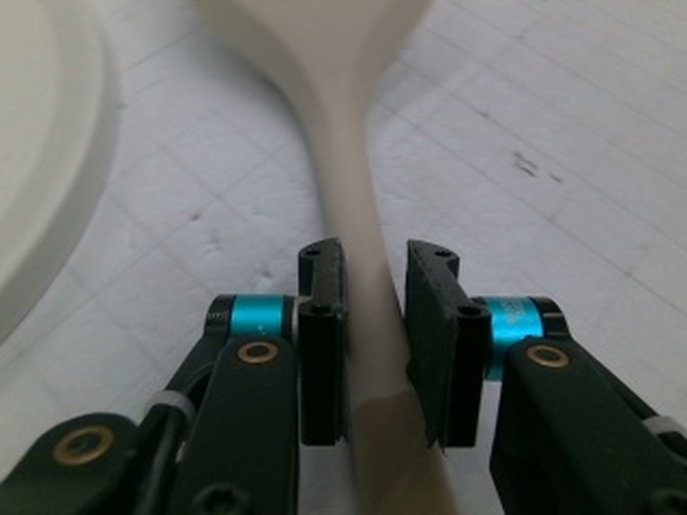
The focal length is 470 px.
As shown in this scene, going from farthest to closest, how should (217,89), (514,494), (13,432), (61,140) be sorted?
(217,89) → (61,140) → (13,432) → (514,494)

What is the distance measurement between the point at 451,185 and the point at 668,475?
0.095 meters

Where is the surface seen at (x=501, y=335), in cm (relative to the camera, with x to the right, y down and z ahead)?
(2.5, 1.2, 7.5)

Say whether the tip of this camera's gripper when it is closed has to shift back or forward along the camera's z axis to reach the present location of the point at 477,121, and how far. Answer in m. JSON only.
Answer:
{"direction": "forward", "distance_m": 0.032}

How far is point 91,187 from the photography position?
0.388 feet

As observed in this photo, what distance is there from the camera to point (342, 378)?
76mm

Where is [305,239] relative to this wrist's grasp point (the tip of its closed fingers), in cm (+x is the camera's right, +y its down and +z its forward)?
(-1.6, -1.2, 0.5)

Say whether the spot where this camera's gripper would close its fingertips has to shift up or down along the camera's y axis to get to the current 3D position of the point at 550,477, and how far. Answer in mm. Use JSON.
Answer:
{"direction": "down", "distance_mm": 19}

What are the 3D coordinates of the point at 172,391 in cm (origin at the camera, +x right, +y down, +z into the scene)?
(-2.4, 1.9, 6.6)

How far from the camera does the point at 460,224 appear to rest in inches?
5.04

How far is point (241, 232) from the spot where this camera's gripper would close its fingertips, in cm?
3.6

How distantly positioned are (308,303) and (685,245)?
117 millimetres

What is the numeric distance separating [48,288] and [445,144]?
0.114 metres

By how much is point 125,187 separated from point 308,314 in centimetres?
8.1

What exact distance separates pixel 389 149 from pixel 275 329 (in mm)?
80

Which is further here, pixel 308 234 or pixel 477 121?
pixel 477 121

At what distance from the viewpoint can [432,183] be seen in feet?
0.438

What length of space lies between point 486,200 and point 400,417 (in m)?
0.072

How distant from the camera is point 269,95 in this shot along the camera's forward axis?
0.471 ft

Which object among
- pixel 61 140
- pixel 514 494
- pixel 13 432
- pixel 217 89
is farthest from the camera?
pixel 217 89

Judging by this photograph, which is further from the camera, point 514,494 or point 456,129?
point 456,129

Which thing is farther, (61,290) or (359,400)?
(61,290)

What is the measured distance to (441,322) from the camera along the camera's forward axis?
7.4 centimetres

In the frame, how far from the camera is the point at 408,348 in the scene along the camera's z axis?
3.62 inches

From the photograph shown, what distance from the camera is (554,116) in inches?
5.88

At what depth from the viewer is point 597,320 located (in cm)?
11.8

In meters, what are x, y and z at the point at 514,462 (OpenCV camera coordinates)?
(0.025, 0.030, 0.069)
